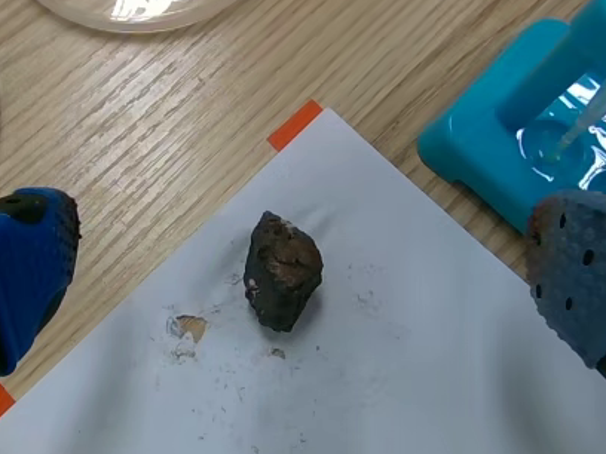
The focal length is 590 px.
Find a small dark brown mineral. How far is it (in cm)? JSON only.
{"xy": [284, 270], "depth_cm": 13.7}
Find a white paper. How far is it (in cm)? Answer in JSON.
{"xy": [395, 439], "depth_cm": 14.5}
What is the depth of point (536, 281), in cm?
11.1
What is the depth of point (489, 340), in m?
0.154
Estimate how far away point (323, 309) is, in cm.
15.5
